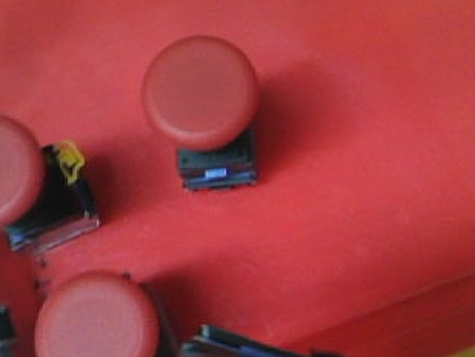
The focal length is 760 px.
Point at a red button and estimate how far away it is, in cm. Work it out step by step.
Position in the image: (202, 82)
Endpoints: (143, 93), (259, 93)
Apparent span = 259 - 143 = 116 px
Real span ≈ 3.8 cm
Distance = focal length * real span / apparent span = 760 * 3.8 / 116 = 24.9 cm
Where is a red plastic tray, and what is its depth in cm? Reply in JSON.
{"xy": [461, 30], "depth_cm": 31.9}
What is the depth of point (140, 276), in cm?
30.9
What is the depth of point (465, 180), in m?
0.304
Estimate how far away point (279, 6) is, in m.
0.330
